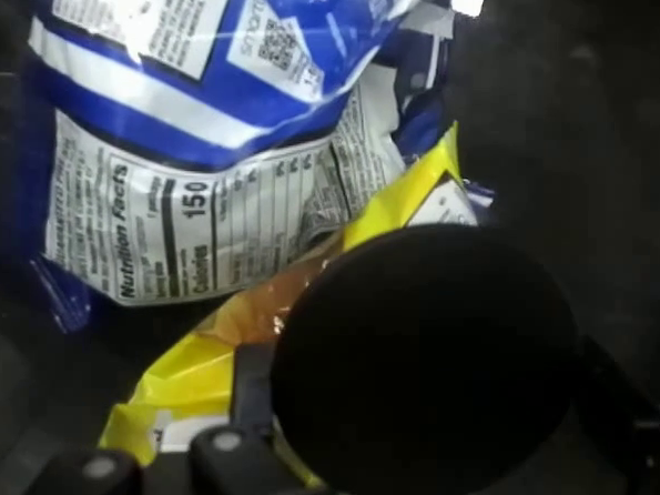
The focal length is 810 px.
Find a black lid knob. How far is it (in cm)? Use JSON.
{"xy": [427, 354], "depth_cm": 15.1}
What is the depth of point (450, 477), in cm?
15.8
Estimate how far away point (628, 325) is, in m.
0.28
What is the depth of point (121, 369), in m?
0.27
